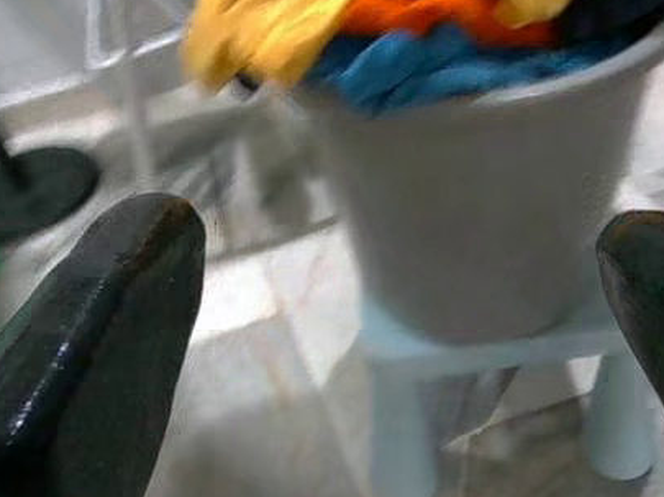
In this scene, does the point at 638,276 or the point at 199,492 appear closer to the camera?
the point at 638,276

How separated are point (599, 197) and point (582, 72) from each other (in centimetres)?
15.4

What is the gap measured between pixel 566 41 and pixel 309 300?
70.5 cm

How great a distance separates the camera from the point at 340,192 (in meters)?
0.545

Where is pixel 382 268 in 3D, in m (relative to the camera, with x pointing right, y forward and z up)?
(0.045, 0.581, -0.016)

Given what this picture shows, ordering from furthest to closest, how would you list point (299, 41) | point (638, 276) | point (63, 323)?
point (299, 41) > point (638, 276) > point (63, 323)

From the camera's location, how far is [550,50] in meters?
0.429

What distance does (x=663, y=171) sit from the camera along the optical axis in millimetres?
1138

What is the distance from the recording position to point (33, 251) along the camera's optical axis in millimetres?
1277

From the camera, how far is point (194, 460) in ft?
3.051

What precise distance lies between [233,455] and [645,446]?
20.44 inches

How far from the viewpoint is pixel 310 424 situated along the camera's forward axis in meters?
0.935

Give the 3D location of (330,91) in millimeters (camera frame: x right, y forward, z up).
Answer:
(-1, 386, 92)

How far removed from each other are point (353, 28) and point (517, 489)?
665 mm

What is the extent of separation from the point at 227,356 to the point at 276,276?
0.163 m

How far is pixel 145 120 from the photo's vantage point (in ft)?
3.260

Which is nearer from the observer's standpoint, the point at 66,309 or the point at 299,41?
the point at 66,309

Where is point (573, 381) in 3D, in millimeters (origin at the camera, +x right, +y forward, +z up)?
(330, 906, -181)

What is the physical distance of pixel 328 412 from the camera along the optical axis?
37.06 inches

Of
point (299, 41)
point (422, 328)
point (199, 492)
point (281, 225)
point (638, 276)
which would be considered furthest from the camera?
point (281, 225)

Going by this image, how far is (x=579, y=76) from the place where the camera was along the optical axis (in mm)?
372

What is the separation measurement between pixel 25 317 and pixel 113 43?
96.7cm

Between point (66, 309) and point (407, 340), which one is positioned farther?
point (407, 340)
